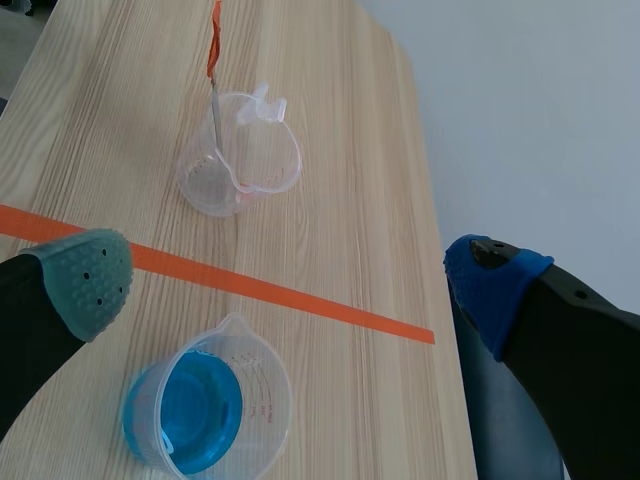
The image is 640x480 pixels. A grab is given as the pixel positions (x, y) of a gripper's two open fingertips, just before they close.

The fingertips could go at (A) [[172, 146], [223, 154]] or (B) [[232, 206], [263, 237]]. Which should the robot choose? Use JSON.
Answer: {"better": "A", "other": "finger_hits_object"}

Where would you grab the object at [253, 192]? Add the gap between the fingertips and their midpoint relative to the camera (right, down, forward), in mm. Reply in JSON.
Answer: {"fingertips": [[174, 116], [223, 135]], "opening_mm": 44, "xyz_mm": [-106, -94, 327]}

